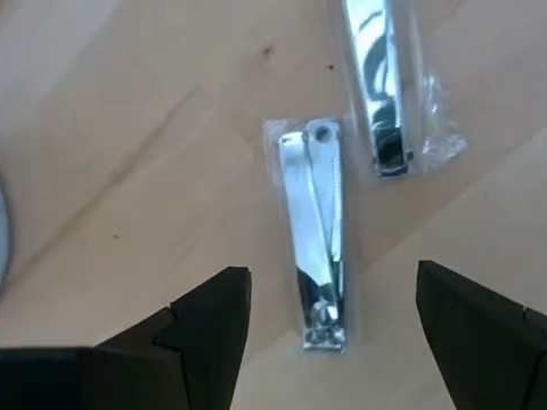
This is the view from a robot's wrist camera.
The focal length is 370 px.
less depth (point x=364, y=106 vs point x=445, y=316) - point x=445, y=316
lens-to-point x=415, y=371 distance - 123mm
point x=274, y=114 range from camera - 136mm
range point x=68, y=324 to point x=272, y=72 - 136mm
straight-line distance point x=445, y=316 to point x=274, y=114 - 88mm
